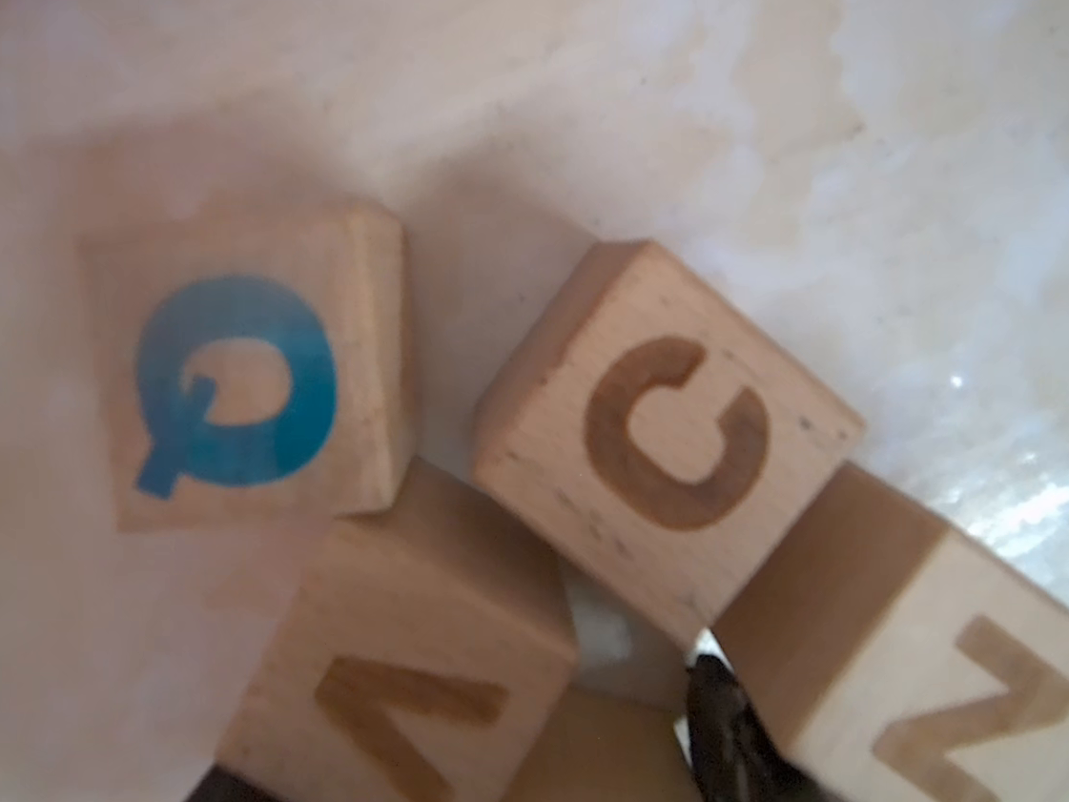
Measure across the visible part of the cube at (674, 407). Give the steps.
True span ≈ 2.9 cm
Endpoints: (558, 549), (746, 321)
Span in the image = √((746 − 558)² + (549 − 321)²) = 296 px
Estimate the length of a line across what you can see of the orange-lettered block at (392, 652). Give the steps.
True span ≈ 2.9 cm
Endpoints: (295, 598), (537, 732)
Span in the image = √((537 − 295)² + (732 − 598)²) = 277 px
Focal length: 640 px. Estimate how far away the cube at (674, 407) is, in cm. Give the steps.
Distance = focal length × true span ÷ span in the image = 640 × 2.9 ÷ 296 = 6.3 cm
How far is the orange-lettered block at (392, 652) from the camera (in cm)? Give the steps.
Distance = focal length × true span ÷ span in the image = 640 × 2.9 ÷ 277 = 6.7 cm
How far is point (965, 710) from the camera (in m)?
0.068
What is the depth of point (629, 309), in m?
0.064
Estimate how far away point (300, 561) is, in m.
0.098
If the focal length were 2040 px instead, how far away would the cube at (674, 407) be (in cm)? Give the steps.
Distance = focal length × true span ÷ span in the image = 2040 × 2.9 ÷ 296 = 20.0 cm
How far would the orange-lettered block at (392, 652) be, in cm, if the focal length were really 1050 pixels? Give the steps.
Distance = focal length × true span ÷ span in the image = 1050 × 2.9 ÷ 277 = 11.0 cm
